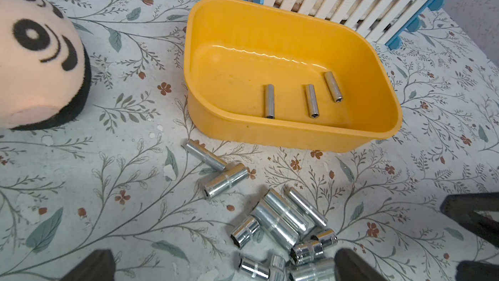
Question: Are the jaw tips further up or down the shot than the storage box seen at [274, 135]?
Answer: down

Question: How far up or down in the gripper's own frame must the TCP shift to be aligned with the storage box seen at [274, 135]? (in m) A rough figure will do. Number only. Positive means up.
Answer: -0.03

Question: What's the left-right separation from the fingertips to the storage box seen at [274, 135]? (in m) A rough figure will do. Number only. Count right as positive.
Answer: 0.05

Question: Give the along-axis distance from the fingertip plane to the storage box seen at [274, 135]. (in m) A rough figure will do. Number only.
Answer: 0.15

